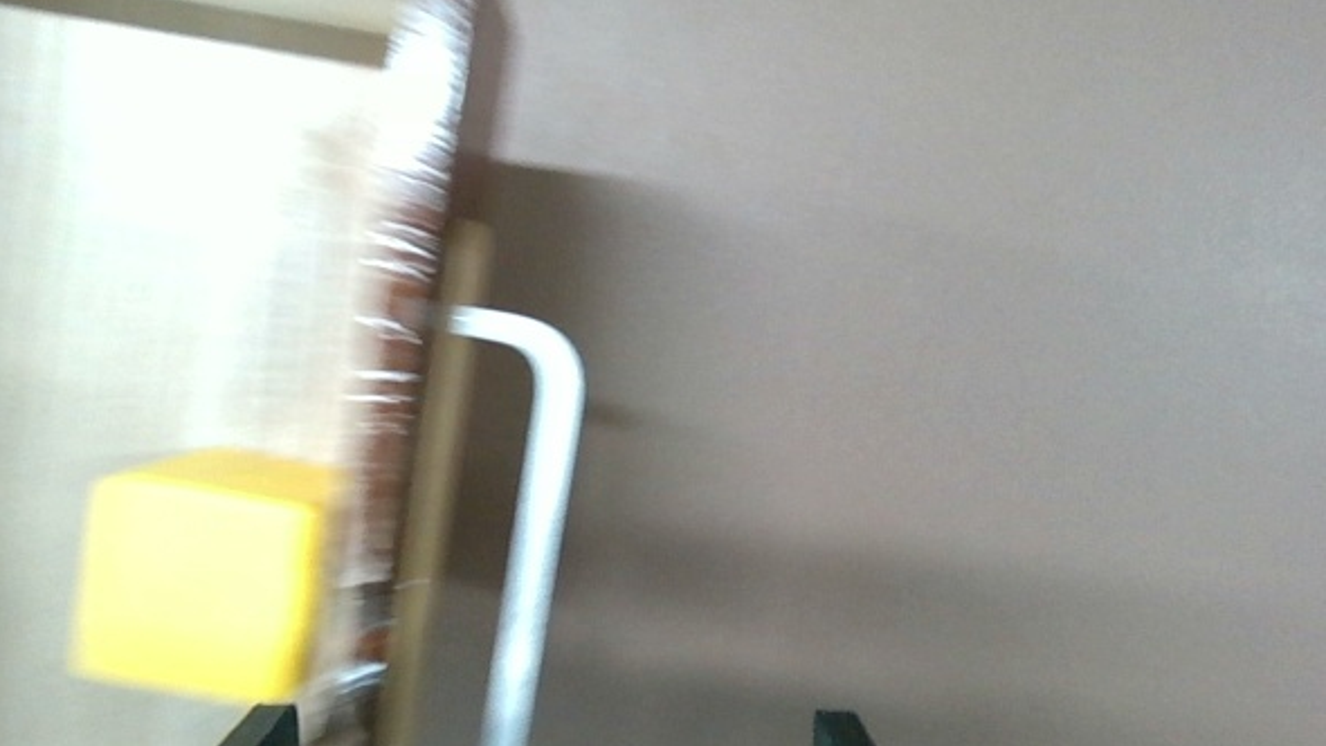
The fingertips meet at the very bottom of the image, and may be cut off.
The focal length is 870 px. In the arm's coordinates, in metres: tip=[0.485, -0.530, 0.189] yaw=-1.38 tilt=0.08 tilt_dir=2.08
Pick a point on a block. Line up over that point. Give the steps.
Block: at (198, 569)
Going straight down, the gripper lands at: (624, 496)
Error right in the picture ≈ -0.090 m
Error up in the picture ≈ 0.019 m, after correcting for the viewing angle (in raw pixels, the point is below the landing spot)
Picture right, in the arm's axes = (cos(yaw), sin(yaw)) = (cos(-1.38), sin(-1.38)) = (0.190, -0.982)
Picture up, in the arm's axes = (-sin(yaw), cos(yaw)) = (0.982, 0.190)
Move = error right × picture right + error up × picture up = -0.090 × (0.190, -0.982) + 0.019 × (0.982, 0.190) = (0.002, 0.092) m
Target = tip + move = (0.485, -0.530) + (0.002, 0.092) = (0.487, -0.438) m
Length of the move = √(0.002² + 0.092²) = 0.092 m
Lined up before the move (within 0.02 m)? 0.092 ≥ 0.02, so no
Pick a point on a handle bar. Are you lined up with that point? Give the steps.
Handle bar: at (529, 592)
Going straight down, the gripper lands at: (624, 496)
Error right in the picture ≈ -0.018 m
Error up in the picture ≈ 0.001 m
Picture right, in the arm's axes = (cos(yaw), sin(yaw)) = (cos(-1.38), sin(-1.38)) = (0.190, -0.982)
Picture up, in the arm's axes = (-sin(yaw), cos(yaw)) = (0.982, 0.190)
Move = error right × picture right + error up × picture up = -0.018 × (0.190, -0.982) + 0.001 × (0.982, 0.190) = (-0.002, 0.018) m
Target = tip + move = (0.485, -0.530) + (-0.002, 0.018) = (0.483, -0.512) m
Length of the move = √((-0.002)² + 0.018²) = 0.018 m
Lined up (within 0.02 m)? 0.018 < 0.02, so yes
